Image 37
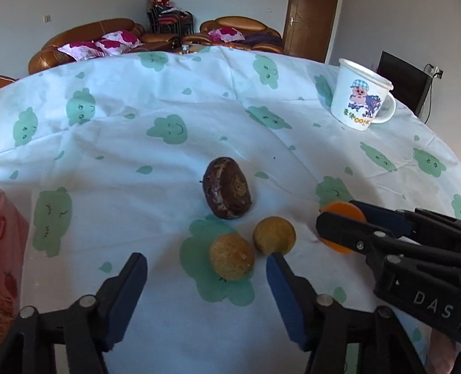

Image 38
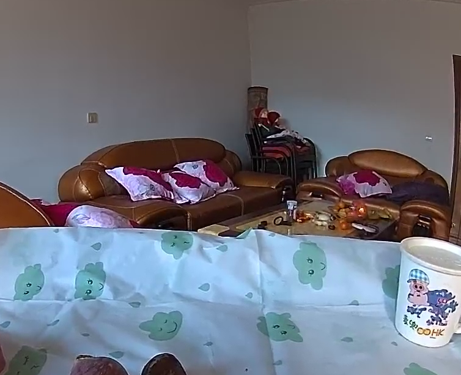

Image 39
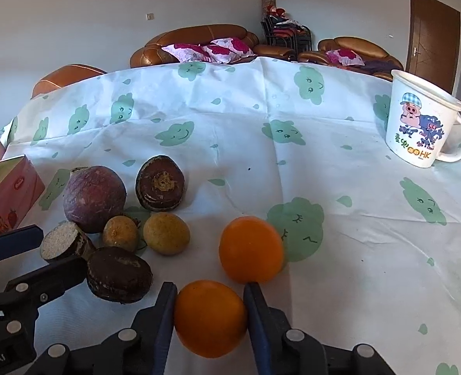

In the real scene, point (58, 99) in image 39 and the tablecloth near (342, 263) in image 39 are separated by 0.512 m, point to point.
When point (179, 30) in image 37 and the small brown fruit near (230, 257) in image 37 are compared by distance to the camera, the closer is the small brown fruit near (230, 257) in image 37.
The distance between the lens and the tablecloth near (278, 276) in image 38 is 0.455 m.
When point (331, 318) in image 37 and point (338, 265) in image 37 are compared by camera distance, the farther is point (338, 265) in image 37.
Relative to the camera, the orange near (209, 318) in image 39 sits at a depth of 0.084 m.
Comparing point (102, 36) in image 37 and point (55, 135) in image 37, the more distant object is point (102, 36) in image 37.
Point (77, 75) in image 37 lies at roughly 0.232 m from the camera.
